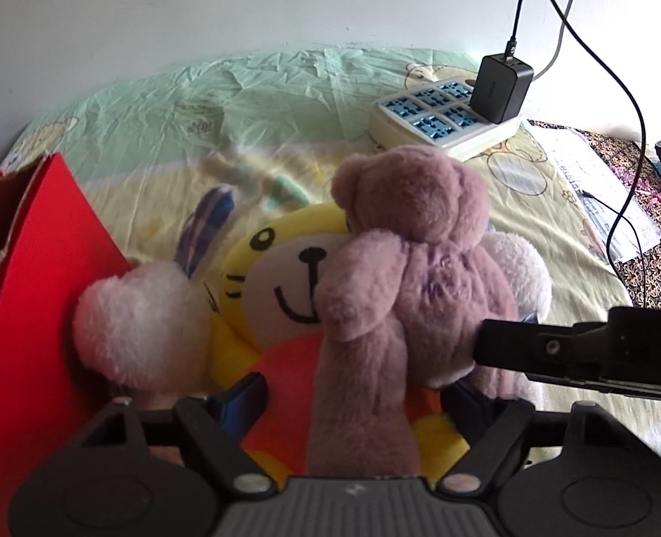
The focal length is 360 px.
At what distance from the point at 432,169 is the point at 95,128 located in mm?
451

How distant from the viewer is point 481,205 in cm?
13.8

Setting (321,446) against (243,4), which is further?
(243,4)

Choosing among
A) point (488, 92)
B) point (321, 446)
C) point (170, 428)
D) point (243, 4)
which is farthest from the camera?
point (243, 4)

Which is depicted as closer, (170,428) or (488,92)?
(170,428)

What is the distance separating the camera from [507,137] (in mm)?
340

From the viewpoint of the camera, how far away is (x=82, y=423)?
0.457 ft

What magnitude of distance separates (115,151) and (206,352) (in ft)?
1.017

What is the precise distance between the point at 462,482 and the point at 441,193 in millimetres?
102

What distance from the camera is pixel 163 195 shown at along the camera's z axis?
29.7cm

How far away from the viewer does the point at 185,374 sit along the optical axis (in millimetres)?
150

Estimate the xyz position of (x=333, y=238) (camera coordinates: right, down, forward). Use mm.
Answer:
(2, -14, 173)

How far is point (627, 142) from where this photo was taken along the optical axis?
61.0 cm

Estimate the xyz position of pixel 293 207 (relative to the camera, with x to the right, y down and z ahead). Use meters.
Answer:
(-0.029, -0.048, 0.280)

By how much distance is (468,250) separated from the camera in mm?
137

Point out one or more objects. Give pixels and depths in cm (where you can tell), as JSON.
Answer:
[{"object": "red box", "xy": [45, 280]}, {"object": "pale pink plush", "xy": [141, 319], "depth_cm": 13.5}, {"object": "yellow cat plush", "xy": [290, 280], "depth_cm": 16.3}, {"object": "pink bear", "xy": [409, 280], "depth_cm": 12.4}]

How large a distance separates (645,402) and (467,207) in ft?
0.793

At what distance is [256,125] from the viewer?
34.5 cm
